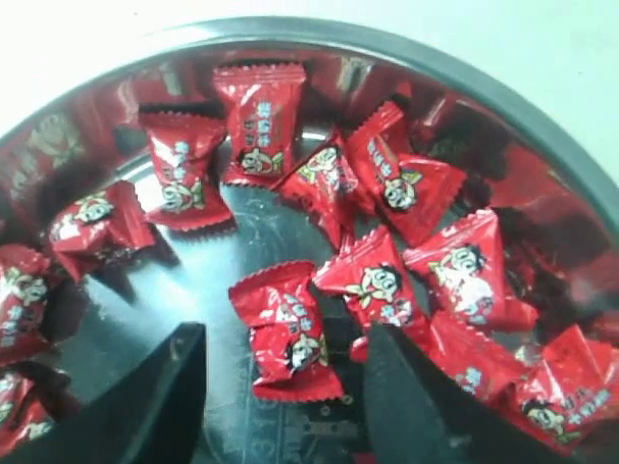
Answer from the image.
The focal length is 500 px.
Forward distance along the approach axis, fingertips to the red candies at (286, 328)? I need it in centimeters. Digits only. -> 3.1
